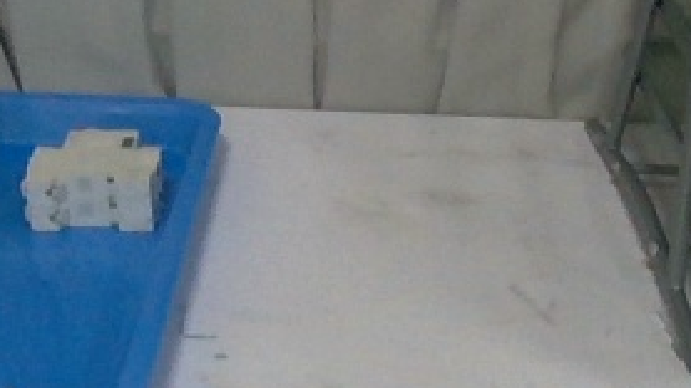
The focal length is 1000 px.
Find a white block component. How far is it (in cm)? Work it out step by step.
Pixel: (95, 187)
Endpoints: (23, 181), (160, 181)
Apparent span = 160 - 23 = 137 px
Actual span ≈ 8.0 cm
Distance = focal length · actual span / apparent span = 1000 · 8.0 / 137 = 58.4 cm
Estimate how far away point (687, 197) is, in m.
0.514
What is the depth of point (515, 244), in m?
0.600
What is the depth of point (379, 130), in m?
0.724
